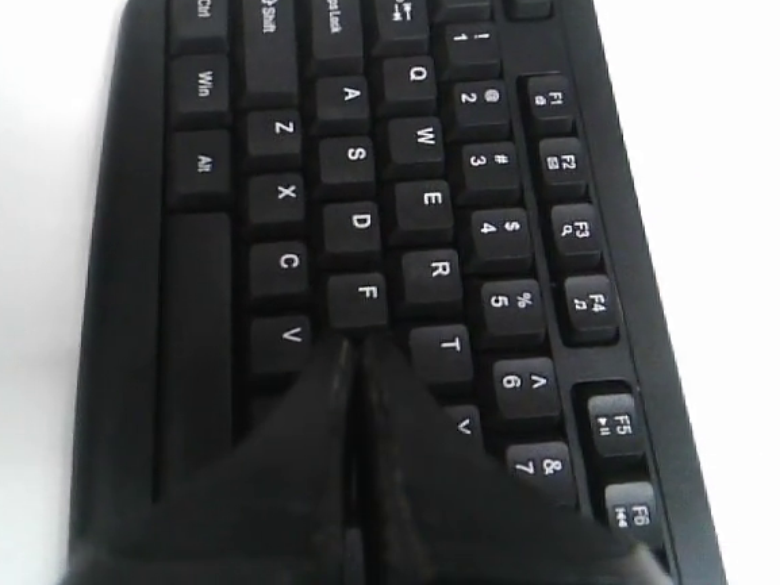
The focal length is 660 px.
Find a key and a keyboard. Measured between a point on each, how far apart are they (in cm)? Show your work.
Key: at (269, 47), depth ≈ 18.6 cm
Keyboard: at (350, 149), depth ≈ 17.6 cm
Offset in the image plane ≈ 3.7 cm
Depth offset = 18.6 − 17.6 = 1.0 cm
Straight-line distance = √(offset in the image plane² + depth offset²) = √(3.7² + 1.0²) = 3.8 cm
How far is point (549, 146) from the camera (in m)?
0.176
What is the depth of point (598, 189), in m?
0.175
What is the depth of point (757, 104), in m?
0.209
